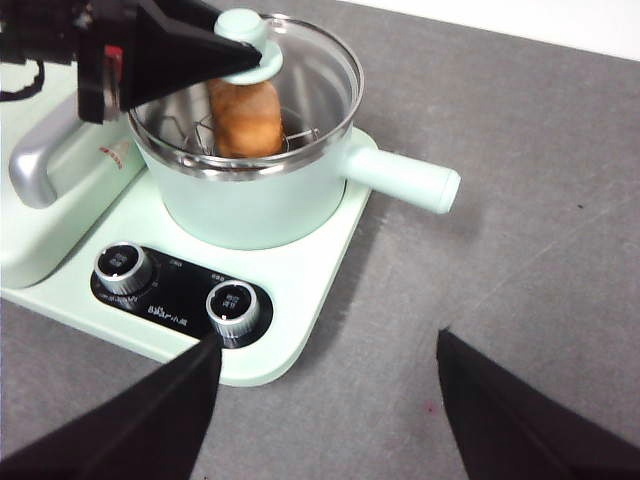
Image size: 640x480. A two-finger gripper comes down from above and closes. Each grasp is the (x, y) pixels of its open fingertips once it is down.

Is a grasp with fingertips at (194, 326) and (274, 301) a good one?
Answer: Yes

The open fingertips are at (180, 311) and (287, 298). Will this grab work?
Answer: Yes

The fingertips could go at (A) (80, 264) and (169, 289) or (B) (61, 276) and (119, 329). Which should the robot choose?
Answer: A

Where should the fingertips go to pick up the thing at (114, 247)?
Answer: [[99, 248], [156, 298]]

